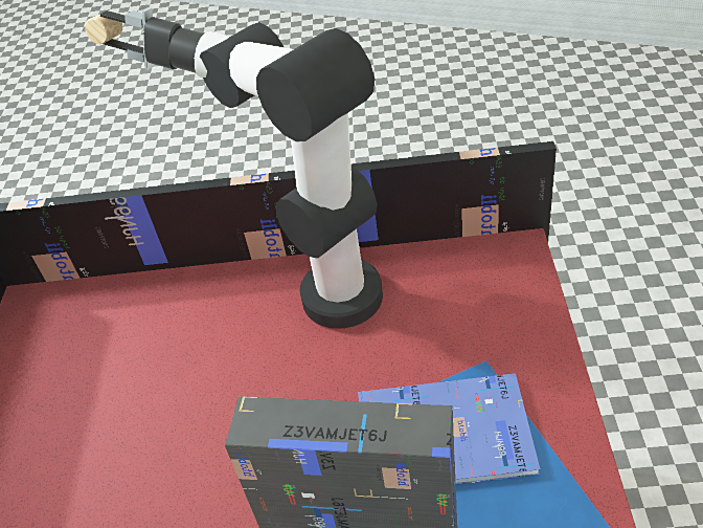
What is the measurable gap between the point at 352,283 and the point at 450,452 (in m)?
0.504

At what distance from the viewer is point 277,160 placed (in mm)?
2826

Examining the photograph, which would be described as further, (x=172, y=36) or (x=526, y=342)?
(x=172, y=36)

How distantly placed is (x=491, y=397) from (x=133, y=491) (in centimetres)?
50.2

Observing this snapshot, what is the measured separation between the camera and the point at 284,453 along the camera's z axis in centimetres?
74.4

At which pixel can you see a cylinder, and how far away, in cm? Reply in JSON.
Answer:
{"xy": [103, 29], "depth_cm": 130.8}

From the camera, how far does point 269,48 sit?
1091mm

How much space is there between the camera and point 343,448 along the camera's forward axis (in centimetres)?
73.0

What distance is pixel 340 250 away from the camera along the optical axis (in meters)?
1.137

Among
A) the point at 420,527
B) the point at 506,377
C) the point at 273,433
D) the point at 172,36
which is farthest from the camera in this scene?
the point at 172,36

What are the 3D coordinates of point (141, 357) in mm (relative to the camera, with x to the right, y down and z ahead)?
(-327, 146, 1225)

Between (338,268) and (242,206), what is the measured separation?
21.4 centimetres

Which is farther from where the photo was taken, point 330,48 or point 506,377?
point 506,377

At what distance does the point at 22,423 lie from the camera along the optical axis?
116.1 centimetres

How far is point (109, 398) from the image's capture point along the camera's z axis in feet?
3.856

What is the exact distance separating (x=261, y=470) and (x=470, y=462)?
34.6 centimetres

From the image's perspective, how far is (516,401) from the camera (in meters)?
1.071

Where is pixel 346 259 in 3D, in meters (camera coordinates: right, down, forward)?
(-0.007, -0.007, 1.155)
